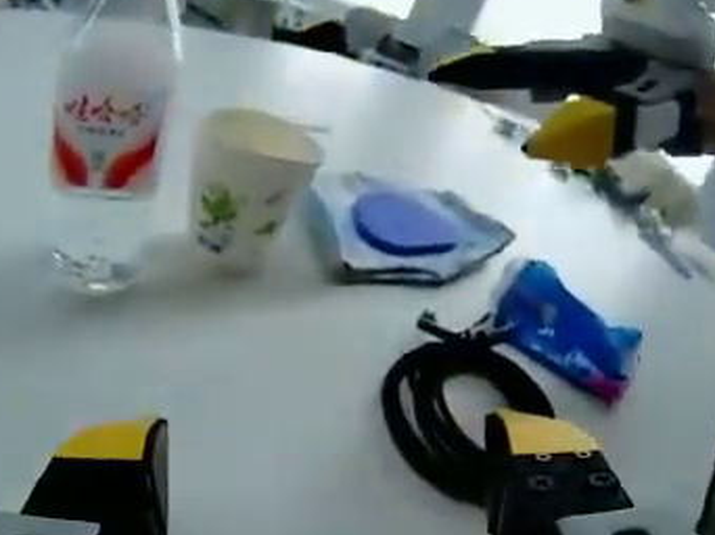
[INFO] the paper cup tip-to-tip length: 9.0 cm.
[INFO] the paper cup_width: 5.8 cm.
[INFO] more distant of the bottle / the paper cup: The paper cup.
